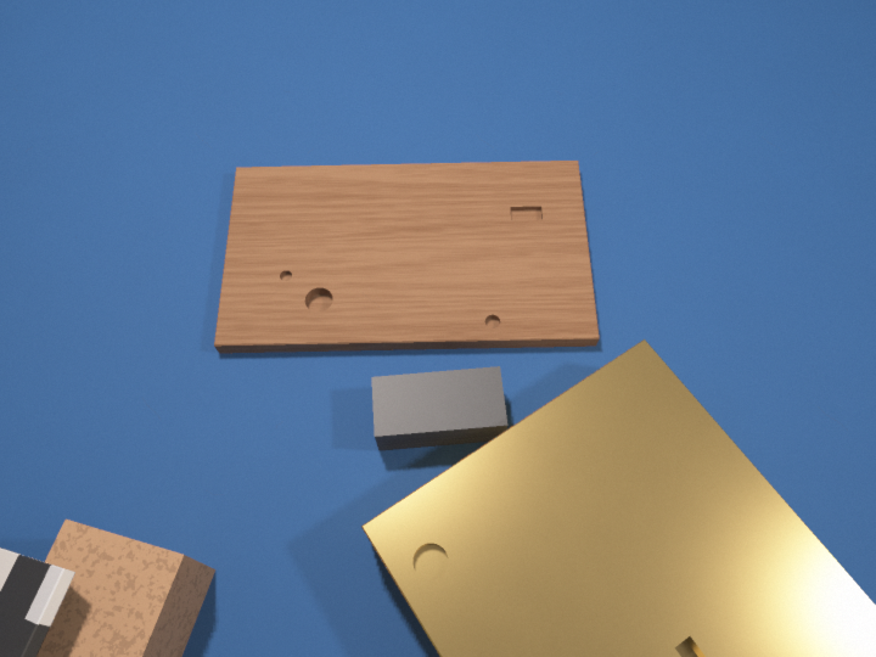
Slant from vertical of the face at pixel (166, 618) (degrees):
0
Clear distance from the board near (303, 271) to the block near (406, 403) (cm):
1.8
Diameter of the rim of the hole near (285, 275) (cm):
0.6
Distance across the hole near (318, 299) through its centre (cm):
1.3
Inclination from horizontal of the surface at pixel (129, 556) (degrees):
0
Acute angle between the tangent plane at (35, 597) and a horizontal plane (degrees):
38
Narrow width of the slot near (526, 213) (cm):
0.8
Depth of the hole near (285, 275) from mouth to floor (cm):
0.3
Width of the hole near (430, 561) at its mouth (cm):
1.3
